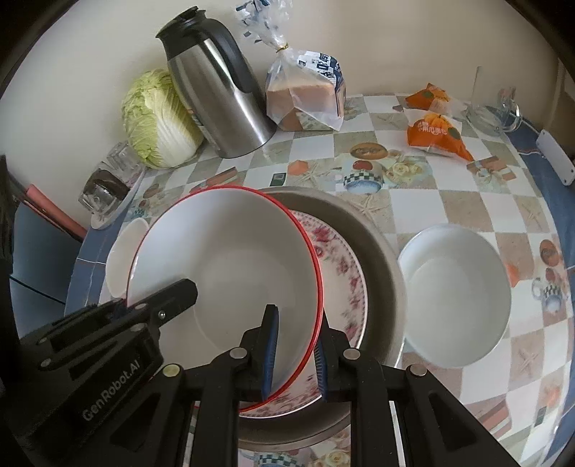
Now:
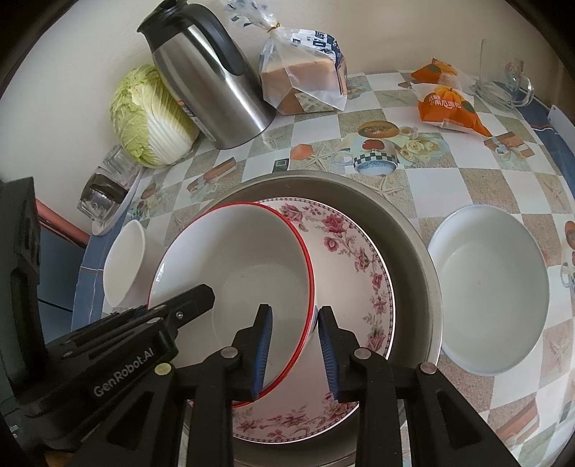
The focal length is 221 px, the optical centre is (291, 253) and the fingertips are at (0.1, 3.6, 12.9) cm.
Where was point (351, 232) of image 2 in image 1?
[335, 242]
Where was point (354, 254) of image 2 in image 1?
[336, 261]
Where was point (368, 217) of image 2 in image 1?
[350, 231]
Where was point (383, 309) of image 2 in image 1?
[357, 305]
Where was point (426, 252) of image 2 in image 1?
[397, 264]
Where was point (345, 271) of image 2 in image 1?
[328, 274]
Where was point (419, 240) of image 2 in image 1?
[391, 253]
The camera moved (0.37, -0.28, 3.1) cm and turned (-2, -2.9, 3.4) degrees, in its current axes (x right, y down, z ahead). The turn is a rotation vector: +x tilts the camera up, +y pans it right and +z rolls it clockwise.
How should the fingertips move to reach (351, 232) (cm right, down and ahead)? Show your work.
In image 1: (335, 242)
Lens distortion: small
Without the rotation = (335, 242) rotated by (2, 2.9, -3.4) degrees = (346, 231)
Disparity in x = 346 - 351 = -5 px, too small to triangulate
Estimated depth ≈ 14.4 cm
Right of the camera = (x - centre x) × depth / focal length = (351 - 291) × 14.4 / 221 = 3.9 cm
Down from the camera = (y - centre y) × depth / focal length = (232 - 253) × 14.4 / 221 = -1.4 cm
Offset = (right, down, depth) - fingertips = (3.9, -1.4, 14.4) - (0.1, 3.6, 12.9) = (3.8, -5.0, 1.5) cm
Between the fingers? no
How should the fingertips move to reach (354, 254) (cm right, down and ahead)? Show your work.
In image 1: (336, 261)
Lens distortion: small
Without the rotation = (336, 261) rotated by (2, 2.9, -3.4) degrees = (348, 250)
Disparity in x = 348 - 354 = -6 px, too small to triangulate
Estimated depth ≈ 14.7 cm
Right of the camera = (x - centre x) × depth / focal length = (354 - 291) × 14.7 / 221 = 4.2 cm
Down from the camera = (y - centre y) × depth / focal length = (254 - 253) × 14.7 / 221 = 0.1 cm
Offset = (right, down, depth) - fingertips = (4.2, 0.1, 14.7) - (0.1, 3.6, 12.9) = (4.1, -3.5, 1.8) cm
Between the fingers? no
